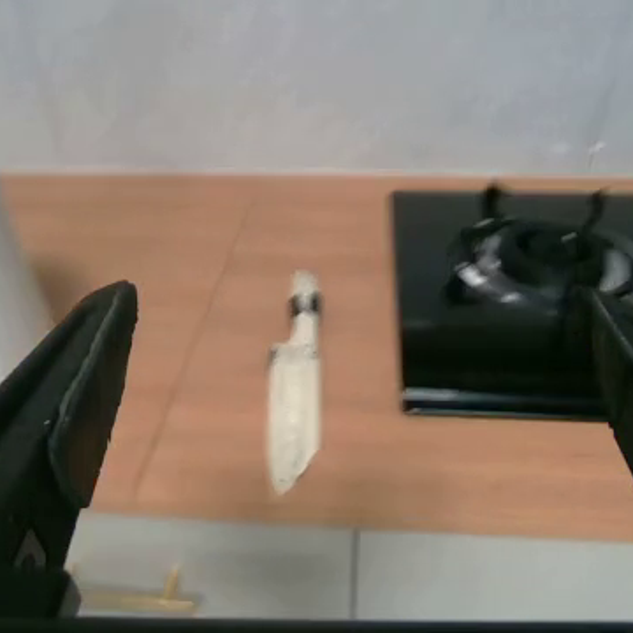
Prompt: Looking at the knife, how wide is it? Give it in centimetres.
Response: 4.1

